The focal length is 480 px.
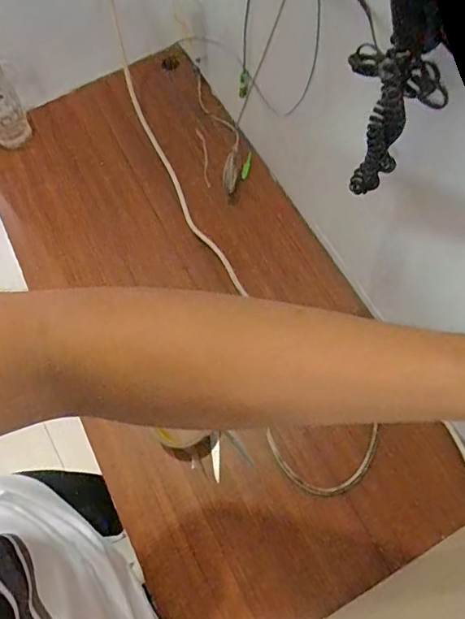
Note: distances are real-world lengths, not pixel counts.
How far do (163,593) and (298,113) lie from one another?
2.034 feet

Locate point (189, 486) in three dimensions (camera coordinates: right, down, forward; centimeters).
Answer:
(-5.7, 23.1, 63.1)

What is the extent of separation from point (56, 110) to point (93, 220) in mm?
250

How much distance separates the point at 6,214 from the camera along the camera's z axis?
1033 millimetres

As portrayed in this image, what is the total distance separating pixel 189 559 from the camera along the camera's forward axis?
0.608 metres

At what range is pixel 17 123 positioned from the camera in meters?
0.808

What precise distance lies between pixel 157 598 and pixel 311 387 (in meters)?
0.499

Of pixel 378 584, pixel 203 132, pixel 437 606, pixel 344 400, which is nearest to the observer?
pixel 344 400

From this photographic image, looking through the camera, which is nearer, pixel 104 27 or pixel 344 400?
pixel 344 400

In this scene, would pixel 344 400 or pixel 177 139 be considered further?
pixel 177 139

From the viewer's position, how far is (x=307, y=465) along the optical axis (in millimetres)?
627

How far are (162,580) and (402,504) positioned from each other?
1.022ft

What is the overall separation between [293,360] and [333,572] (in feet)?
1.559

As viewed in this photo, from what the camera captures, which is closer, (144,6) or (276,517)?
(276,517)

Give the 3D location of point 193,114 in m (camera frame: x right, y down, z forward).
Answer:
(-0.076, -0.373, 0.927)

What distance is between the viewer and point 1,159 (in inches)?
35.10

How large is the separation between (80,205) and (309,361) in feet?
3.023

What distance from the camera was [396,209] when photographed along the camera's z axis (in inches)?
21.48

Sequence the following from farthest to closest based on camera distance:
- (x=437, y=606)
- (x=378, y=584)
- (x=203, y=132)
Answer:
(x=203, y=132), (x=378, y=584), (x=437, y=606)

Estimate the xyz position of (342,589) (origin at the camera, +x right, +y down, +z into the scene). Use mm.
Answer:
(132, 335, 578)

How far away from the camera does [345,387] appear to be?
8.87 inches

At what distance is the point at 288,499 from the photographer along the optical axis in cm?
62.0

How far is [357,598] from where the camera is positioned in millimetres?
569
